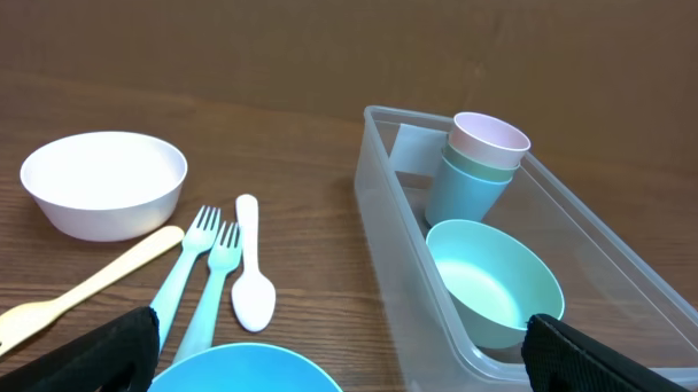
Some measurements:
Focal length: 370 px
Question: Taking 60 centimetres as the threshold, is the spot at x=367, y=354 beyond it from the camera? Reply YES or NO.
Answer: NO.

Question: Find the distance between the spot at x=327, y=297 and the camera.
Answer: 31.4 centimetres.

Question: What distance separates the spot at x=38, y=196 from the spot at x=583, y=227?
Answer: 43.9 centimetres.

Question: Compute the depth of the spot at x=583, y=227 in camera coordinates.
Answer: 33.5 centimetres.

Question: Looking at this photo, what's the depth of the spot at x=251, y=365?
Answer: 21.3 centimetres.

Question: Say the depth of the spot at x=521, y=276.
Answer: 34.9 centimetres.

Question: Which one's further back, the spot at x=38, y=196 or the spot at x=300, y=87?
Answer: The spot at x=300, y=87.

